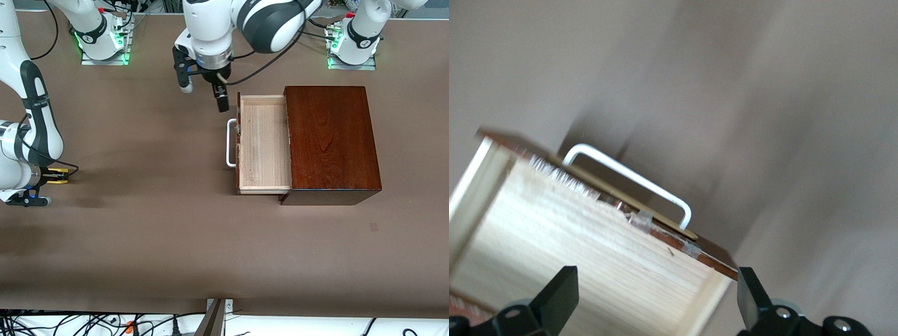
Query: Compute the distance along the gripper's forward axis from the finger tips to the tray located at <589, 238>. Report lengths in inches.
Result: 7.7 inches along the approach axis.
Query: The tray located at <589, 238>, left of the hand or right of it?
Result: It's left for the tray located at <589, 238>.
